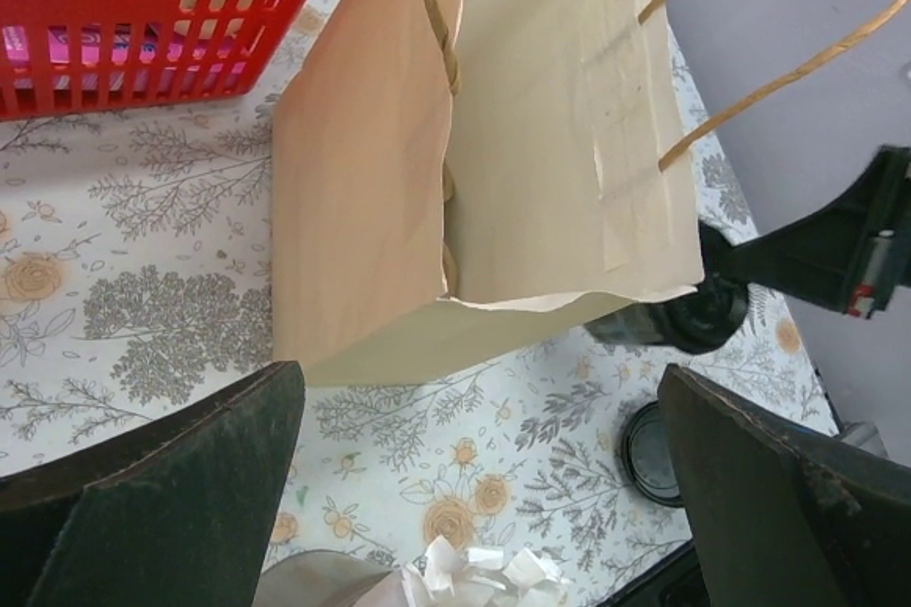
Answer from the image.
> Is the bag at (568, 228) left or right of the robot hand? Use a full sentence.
With respect to the fingers, the bag at (568, 228) is located on the right.
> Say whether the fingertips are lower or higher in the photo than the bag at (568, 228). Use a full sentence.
In the photo, the fingertips appear lower than the bag at (568, 228).
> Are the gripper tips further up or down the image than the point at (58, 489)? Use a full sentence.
In the image, the gripper tips appear further up.
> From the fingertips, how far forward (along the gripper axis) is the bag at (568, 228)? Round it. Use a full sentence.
In the gripper's forward direction, the gap from the tips to the bag at (568, 228) measures 16 centimetres.
